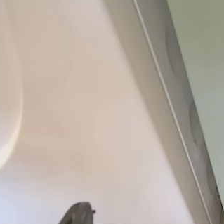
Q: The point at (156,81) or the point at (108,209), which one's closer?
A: point at (156,81)
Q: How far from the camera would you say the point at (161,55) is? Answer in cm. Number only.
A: 25.5
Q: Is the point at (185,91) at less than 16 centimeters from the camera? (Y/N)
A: N.
